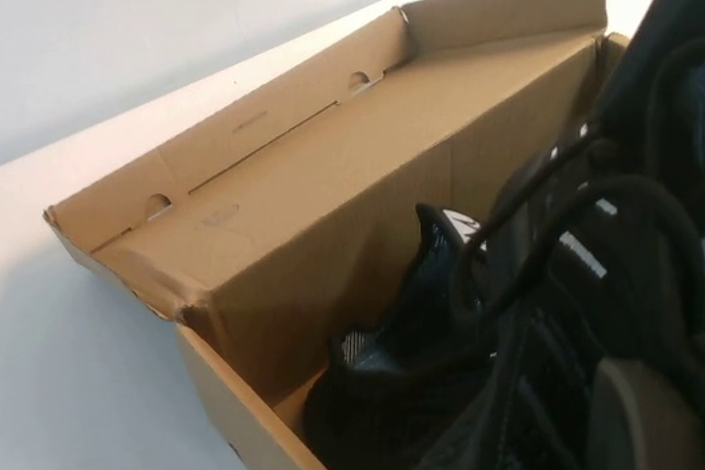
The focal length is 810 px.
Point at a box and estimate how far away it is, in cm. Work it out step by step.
Pixel: (262, 230)
Edge pixels: (197, 384), (622, 39)
Apparent size = sqrt((622 - 197)^2 + (384 - 39)^2) = 547 px
True size: about 32.3 cm
Distance from the camera = focal length * true size / apparent size = 810 * 32.3 / 547 = 47.8 cm
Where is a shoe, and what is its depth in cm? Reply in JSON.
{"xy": [401, 377], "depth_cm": 39.9}
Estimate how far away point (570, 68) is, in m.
0.501
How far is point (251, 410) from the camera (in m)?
0.351
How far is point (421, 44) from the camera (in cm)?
67.4
